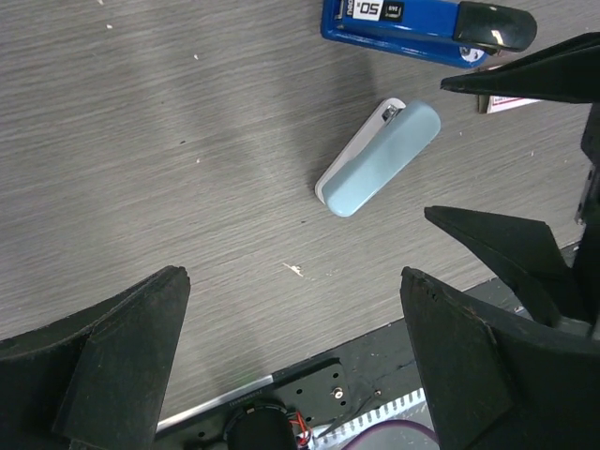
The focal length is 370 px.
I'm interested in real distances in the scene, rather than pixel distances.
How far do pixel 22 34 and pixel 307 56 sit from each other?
0.18 meters

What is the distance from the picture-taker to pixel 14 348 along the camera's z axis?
0.07m

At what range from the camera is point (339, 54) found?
0.29 meters

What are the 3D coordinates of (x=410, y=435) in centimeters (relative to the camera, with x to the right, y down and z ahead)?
(13.4, 25.5, 44.6)

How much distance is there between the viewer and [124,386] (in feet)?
0.31

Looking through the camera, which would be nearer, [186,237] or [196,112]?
[196,112]

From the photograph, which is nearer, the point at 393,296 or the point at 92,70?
the point at 92,70

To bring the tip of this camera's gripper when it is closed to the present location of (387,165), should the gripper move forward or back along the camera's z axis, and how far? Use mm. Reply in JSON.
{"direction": "forward", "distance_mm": 121}

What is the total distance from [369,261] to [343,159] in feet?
0.34

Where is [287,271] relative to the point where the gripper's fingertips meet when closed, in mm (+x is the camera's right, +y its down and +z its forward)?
(-9, 21, 181)

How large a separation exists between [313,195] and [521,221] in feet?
0.51

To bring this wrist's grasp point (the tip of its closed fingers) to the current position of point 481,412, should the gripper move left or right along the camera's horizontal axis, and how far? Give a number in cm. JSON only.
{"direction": "right", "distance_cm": 4.5}

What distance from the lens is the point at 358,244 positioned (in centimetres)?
34.4

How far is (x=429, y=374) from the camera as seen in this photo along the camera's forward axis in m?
0.12

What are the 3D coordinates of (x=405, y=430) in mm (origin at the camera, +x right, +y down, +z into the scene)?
(127, 246, 442)

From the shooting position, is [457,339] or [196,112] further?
[196,112]

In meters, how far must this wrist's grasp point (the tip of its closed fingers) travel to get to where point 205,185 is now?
0.16

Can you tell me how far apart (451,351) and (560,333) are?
28 mm

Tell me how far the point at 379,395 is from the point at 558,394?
15.00 inches

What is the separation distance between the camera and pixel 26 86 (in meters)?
0.23

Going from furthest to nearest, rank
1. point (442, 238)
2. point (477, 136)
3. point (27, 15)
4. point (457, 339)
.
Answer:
point (442, 238)
point (477, 136)
point (27, 15)
point (457, 339)

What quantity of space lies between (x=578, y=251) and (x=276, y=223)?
208 mm

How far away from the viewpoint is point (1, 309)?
0.27 meters

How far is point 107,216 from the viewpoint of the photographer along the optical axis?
27.1 cm

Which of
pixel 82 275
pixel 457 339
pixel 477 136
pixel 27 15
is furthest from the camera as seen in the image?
pixel 477 136

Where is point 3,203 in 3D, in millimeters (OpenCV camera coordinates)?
(-203, -16, 249)

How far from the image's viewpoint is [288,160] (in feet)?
0.98
